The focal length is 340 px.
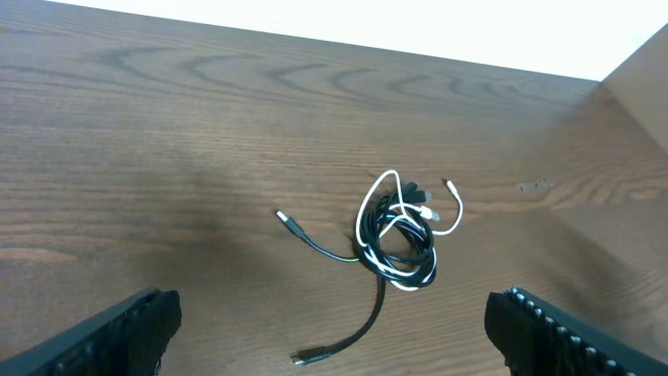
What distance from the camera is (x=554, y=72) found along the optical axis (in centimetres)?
81.2

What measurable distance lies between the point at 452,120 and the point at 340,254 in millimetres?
330

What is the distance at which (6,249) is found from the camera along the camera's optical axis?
0.262 metres

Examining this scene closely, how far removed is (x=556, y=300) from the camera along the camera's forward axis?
1.362 feet

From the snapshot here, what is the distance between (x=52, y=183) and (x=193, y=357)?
0.201m

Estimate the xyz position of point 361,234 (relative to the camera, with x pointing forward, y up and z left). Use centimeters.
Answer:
(35.4, -4.8, -2.6)

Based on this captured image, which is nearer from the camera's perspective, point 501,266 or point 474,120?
point 501,266

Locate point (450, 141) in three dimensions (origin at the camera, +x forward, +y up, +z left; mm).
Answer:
(524, 73, -176)

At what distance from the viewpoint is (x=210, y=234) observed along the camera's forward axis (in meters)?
0.321

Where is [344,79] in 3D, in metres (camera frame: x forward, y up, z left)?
(0.524, 0.168, -0.013)

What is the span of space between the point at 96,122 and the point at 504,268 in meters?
0.490

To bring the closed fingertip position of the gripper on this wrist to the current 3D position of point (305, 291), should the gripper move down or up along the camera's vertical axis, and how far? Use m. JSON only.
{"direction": "down", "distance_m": 0.064}

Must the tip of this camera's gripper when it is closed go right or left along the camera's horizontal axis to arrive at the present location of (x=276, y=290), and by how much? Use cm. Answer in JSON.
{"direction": "left", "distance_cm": 5.5}

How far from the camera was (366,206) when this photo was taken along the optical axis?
1.312 feet

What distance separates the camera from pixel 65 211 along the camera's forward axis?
29.0cm

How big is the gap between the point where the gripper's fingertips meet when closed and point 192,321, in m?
0.228

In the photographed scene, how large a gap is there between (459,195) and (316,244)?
226 millimetres

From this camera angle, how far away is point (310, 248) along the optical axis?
34.7 centimetres

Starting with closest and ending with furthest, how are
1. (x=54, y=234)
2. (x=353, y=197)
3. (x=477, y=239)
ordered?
(x=54, y=234), (x=353, y=197), (x=477, y=239)

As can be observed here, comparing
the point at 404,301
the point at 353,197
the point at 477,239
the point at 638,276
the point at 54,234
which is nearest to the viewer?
the point at 54,234

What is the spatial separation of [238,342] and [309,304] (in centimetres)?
6.9

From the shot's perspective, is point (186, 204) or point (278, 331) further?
point (186, 204)

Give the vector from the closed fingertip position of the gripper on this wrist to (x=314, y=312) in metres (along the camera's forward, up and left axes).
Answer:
(0.217, -0.081, 0.019)

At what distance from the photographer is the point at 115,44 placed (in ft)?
1.359

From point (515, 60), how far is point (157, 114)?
0.720 metres

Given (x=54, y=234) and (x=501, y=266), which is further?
(x=501, y=266)

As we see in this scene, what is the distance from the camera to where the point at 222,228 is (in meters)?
0.328
